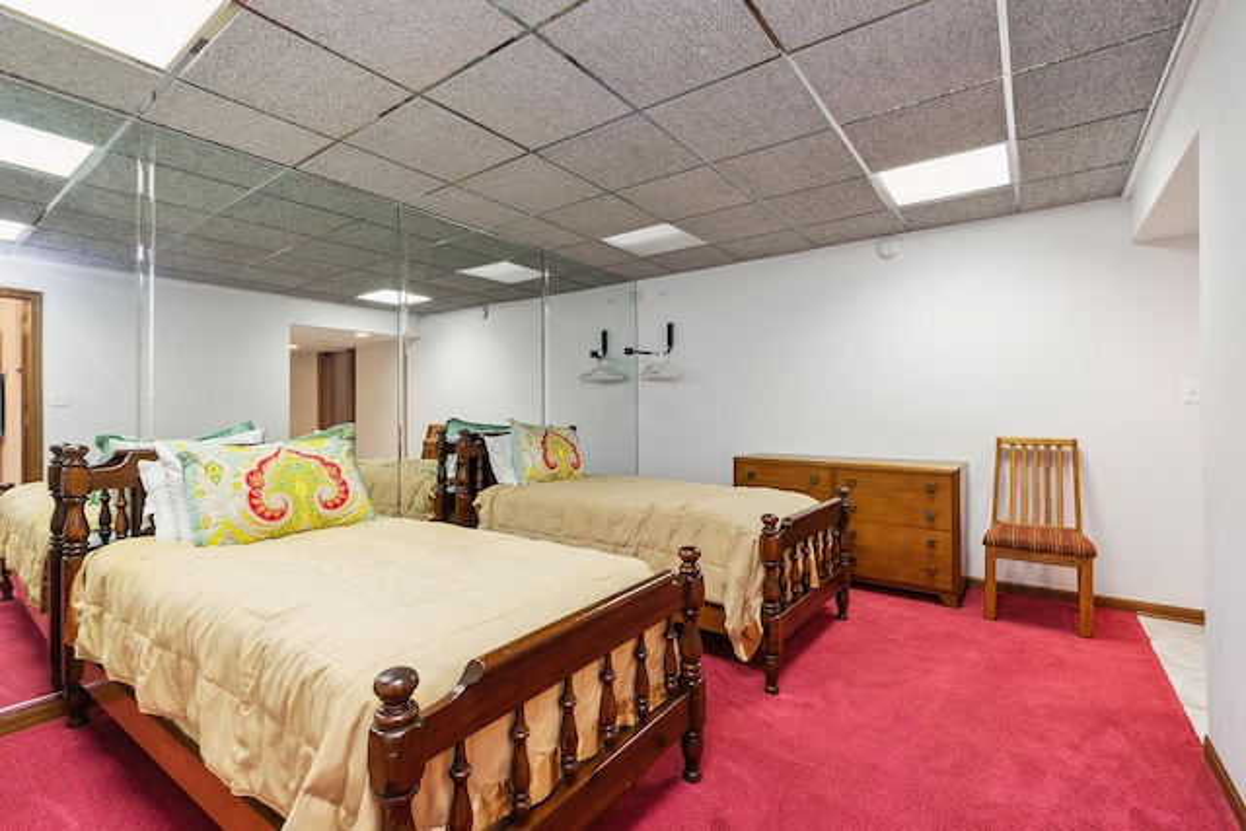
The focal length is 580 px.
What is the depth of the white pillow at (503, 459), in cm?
378.9
